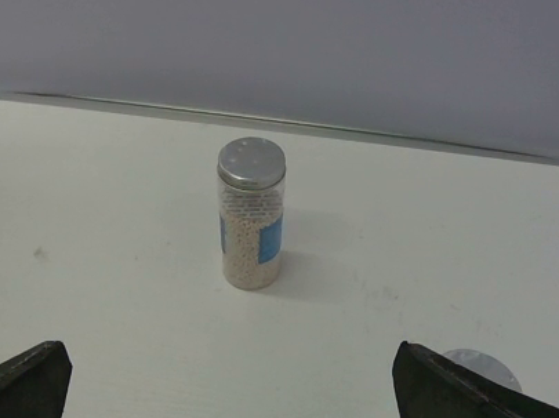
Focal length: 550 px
required lateral move for the silver-lidded jar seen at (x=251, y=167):
right
approach-axis distance from the jaw tips to the silver-lidded jar (millimeters):
278
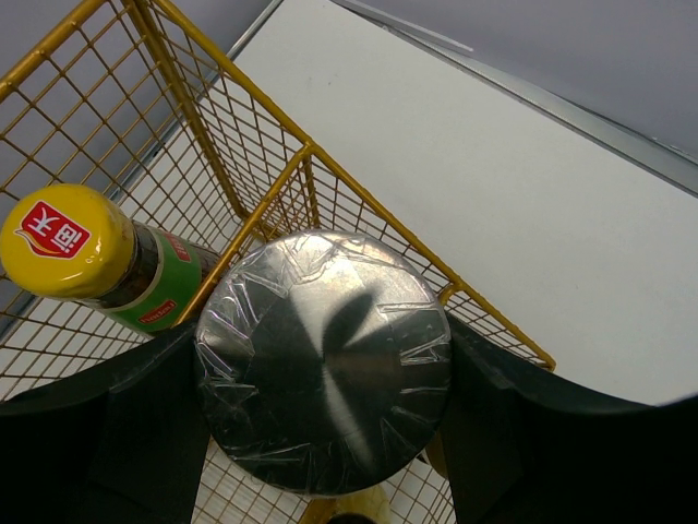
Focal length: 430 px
required lateral move for the yellow-capped sauce bottle seen at (x=71, y=246):
left
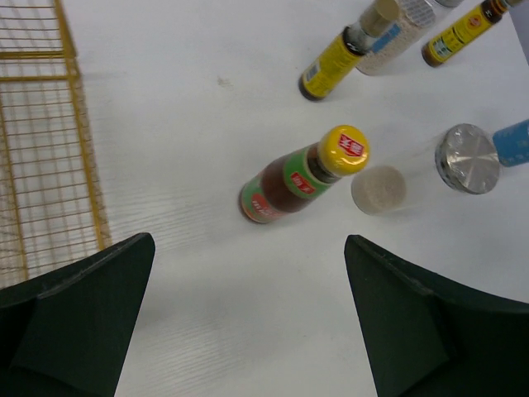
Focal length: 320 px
required lateral move for the gold cap seen at (x=344, y=148):
right
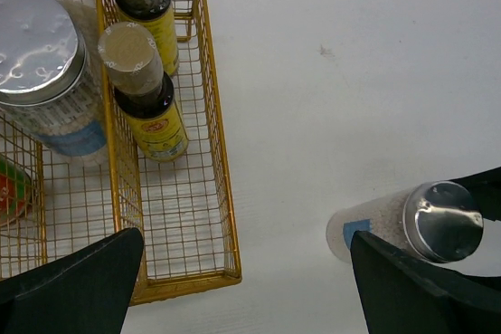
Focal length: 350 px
required lateral move for the yellow-capped sauce bottle seen at (x=127, y=48):
left
